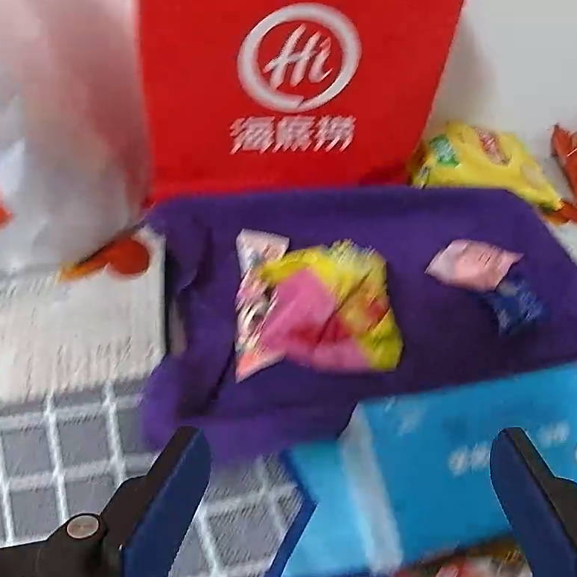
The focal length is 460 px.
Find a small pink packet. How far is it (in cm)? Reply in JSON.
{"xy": [472, 265], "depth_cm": 36.6}
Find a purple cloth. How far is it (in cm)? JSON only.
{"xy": [452, 316], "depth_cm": 35.4}
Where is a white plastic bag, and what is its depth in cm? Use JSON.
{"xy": [5, 151], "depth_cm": 21.5}
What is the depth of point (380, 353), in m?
0.305
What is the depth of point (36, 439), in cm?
23.1
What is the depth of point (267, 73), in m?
0.289
